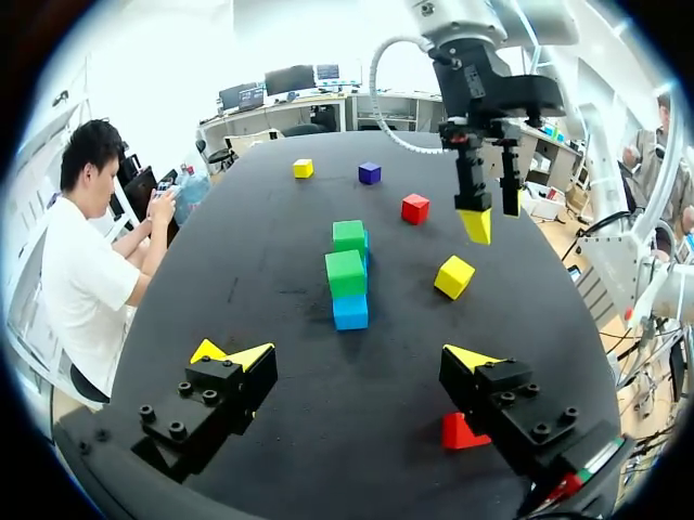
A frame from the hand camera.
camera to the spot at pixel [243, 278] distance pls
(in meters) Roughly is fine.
0.26 meters.

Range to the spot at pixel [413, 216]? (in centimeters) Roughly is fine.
32 centimeters.

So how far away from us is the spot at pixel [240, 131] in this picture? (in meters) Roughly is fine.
2.50 meters.

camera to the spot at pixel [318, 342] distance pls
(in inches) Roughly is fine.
8 inches.

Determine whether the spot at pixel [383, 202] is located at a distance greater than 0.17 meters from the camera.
Yes.

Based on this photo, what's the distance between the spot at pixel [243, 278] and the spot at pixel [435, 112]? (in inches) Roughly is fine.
118 inches.

